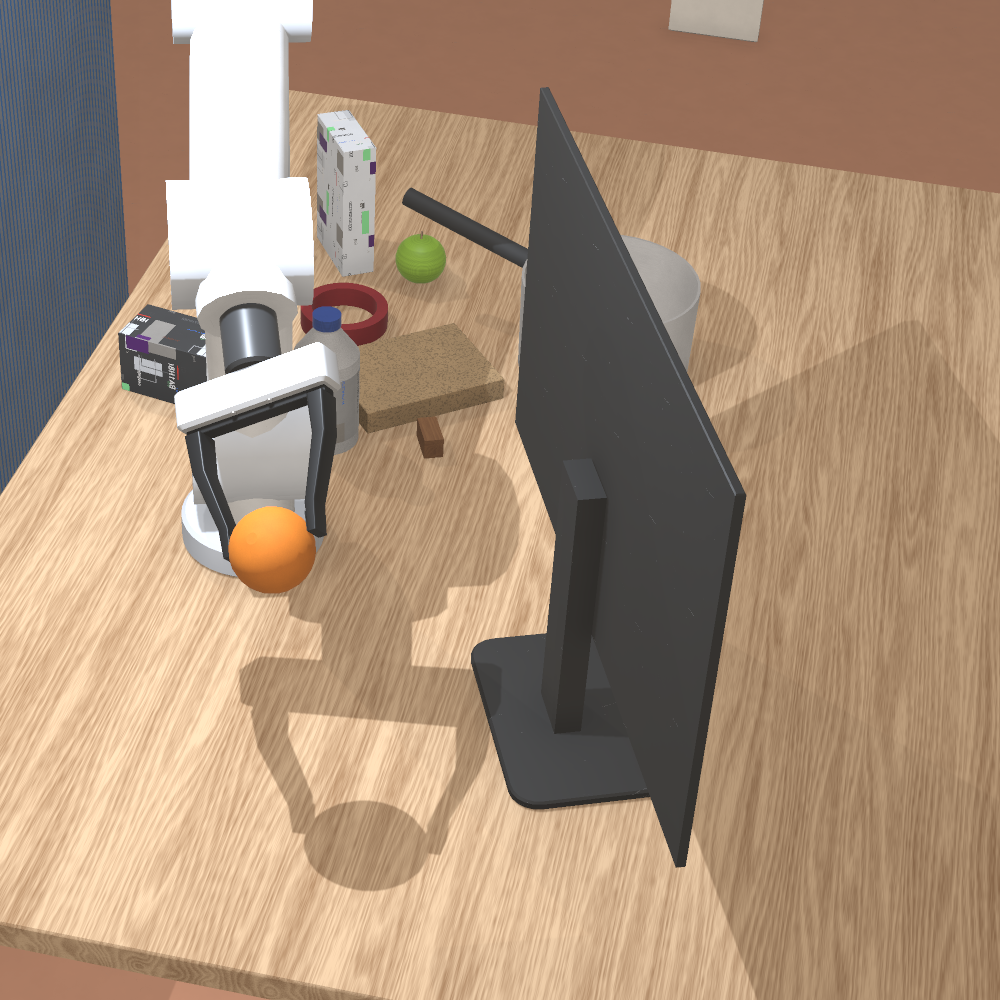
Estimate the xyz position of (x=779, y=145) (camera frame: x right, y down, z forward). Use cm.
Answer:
(59.8, -75.9, 444.9)

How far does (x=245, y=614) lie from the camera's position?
200.9 cm

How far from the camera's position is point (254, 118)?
1734mm

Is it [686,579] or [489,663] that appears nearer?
[686,579]

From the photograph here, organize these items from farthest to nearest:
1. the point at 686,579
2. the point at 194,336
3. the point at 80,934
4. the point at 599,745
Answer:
the point at 194,336 → the point at 599,745 → the point at 80,934 → the point at 686,579

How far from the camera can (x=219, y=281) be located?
5.575ft

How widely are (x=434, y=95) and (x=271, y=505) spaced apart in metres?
2.658

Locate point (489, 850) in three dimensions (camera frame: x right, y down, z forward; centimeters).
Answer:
(-0.9, 30.1, 178.7)

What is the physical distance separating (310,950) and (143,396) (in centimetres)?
80.0

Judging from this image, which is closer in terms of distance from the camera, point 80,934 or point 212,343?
point 80,934

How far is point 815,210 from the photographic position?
269.3 centimetres

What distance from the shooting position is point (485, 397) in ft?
7.561

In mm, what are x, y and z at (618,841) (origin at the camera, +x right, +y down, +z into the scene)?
(103, 296, 1803)

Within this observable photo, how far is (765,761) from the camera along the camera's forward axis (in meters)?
1.891

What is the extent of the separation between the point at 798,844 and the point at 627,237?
0.840m

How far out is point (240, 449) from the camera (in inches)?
78.02

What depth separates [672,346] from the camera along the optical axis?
1.530 metres

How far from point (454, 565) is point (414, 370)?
1.007 ft

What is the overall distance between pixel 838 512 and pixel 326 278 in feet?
2.299

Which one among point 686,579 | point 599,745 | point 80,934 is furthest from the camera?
point 599,745

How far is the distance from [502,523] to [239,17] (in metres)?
0.626

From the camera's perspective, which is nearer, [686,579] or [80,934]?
[686,579]

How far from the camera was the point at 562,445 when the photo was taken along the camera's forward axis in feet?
6.163
